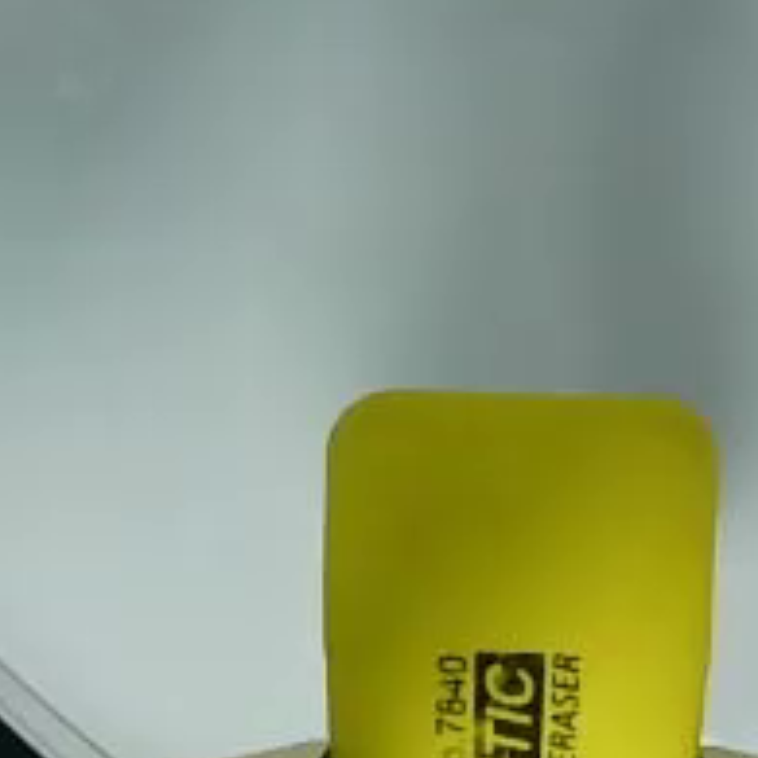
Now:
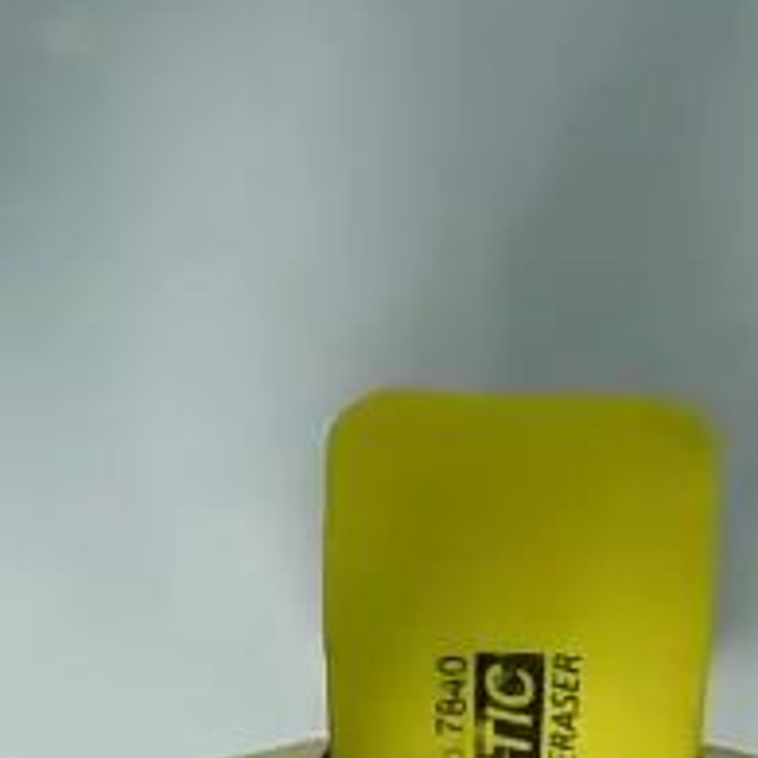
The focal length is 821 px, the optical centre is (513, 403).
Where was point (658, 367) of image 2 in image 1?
[554, 341]
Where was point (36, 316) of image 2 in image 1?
[78, 354]
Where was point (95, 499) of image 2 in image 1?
[136, 490]
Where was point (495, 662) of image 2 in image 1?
moved
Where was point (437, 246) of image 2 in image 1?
[375, 266]
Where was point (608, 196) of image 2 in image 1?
[503, 210]
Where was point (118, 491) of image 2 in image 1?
[153, 482]
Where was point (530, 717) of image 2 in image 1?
moved
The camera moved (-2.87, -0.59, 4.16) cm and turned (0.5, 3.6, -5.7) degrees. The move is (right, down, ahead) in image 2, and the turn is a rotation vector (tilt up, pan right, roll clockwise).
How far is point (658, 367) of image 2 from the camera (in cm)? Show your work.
Match in image 1: (554, 341)
Lens distortion: small
With the camera's turn undone = (554, 341) rotated by (-0.5, -3.6, 5.7) degrees = (508, 350)
Parallax in x = 508 - 658 = -150 px
Pixels from centre = 508 - 513 = -5 px
Depth = (focal length * move right - pixels from centre * move ahead) / parallax = (821 * (-2.87) - (-5) * 4.16) / (-150) = (-2356.27 - (-20.8)) / (-150) = -2335.47 / (-150) = 15.6 cm
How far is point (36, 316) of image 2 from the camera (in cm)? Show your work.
Match in image 1: (78, 354)
Lens distortion: too large to triangulate
Estimated depth ≈ 15.9 cm
